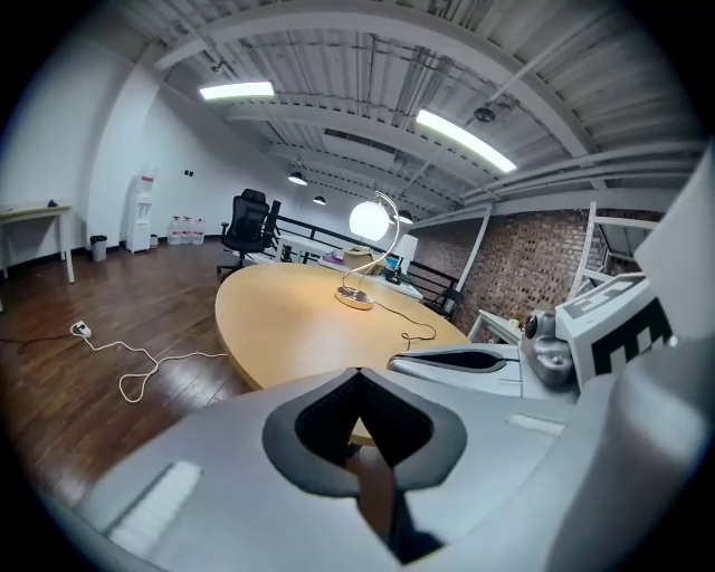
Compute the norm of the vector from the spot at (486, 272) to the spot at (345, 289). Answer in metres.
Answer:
about 2.85 m
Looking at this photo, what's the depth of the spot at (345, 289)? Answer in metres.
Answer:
about 0.66 m
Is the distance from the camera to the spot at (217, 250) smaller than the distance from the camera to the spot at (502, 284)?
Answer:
no
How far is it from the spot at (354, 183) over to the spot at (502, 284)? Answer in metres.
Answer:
about 4.77 m
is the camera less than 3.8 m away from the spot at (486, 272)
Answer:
yes
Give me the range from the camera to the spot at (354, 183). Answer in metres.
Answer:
about 4.83 m
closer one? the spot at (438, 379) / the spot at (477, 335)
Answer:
the spot at (438, 379)
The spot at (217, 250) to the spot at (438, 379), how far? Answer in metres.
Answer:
about 3.94 m
